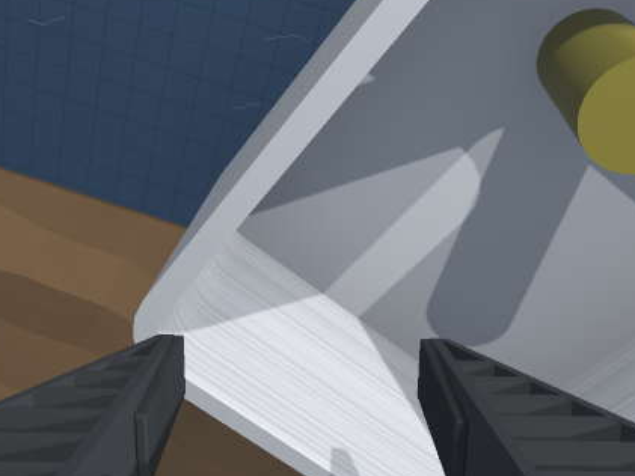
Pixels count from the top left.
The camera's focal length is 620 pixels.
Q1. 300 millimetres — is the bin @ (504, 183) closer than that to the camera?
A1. yes

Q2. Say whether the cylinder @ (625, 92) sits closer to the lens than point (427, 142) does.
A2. yes

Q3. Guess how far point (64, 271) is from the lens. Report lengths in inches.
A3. 10.7

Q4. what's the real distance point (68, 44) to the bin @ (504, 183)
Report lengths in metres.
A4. 0.164

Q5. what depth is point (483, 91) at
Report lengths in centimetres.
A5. 20.4

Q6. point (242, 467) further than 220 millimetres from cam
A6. yes

